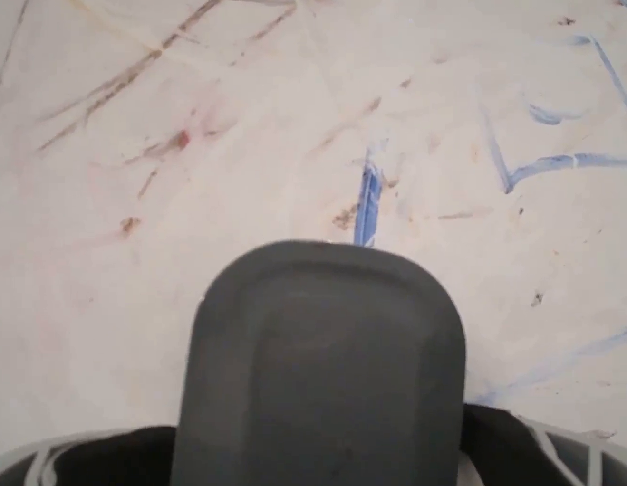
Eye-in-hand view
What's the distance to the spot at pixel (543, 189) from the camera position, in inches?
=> The depth is 5.1in.
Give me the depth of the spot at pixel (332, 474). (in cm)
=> 8.2cm from the camera.
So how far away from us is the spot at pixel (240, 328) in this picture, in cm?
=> It's roughly 8.8cm from the lens.
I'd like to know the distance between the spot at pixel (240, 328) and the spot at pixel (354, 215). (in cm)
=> approx 4.7cm
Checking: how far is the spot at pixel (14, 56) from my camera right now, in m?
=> About 0.118m.
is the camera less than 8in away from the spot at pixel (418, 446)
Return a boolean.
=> True
